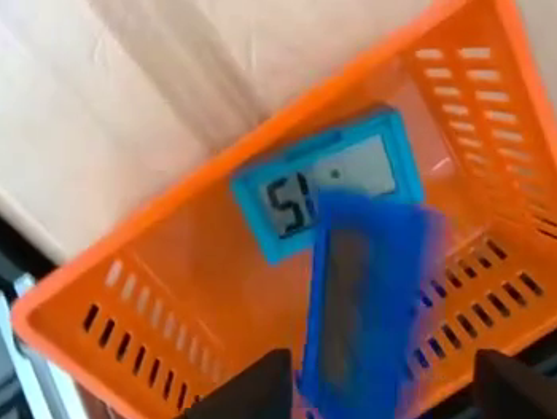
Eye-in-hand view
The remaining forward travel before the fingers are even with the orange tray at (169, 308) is 8.0 cm.
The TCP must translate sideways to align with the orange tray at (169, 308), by 7.5 cm to the left.
